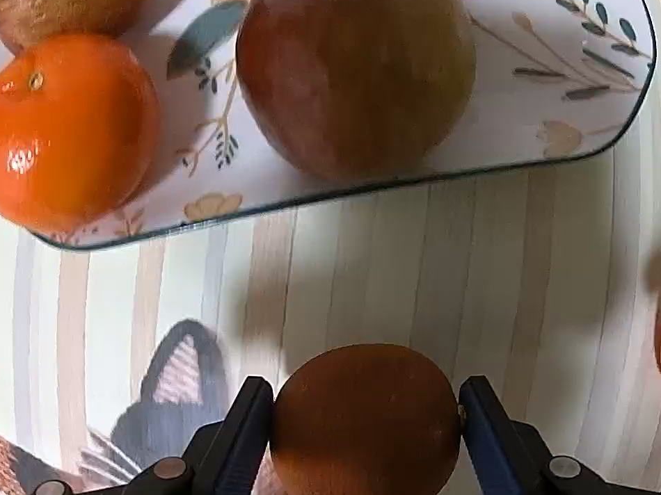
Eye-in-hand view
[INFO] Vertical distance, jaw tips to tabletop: 1.7 centimeters.
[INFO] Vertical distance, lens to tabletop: 14.7 centimeters.
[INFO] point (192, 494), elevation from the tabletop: 7.7 centimeters.
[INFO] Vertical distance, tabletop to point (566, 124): 1.9 centimeters.
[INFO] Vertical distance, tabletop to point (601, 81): 1.9 centimeters.
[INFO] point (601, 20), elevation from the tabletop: 1.7 centimeters.
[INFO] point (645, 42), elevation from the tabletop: 2.8 centimeters.
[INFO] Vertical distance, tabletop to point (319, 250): 0.0 centimeters.
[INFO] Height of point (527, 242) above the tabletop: 0.0 centimeters.
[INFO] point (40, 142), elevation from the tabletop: 5.9 centimeters.
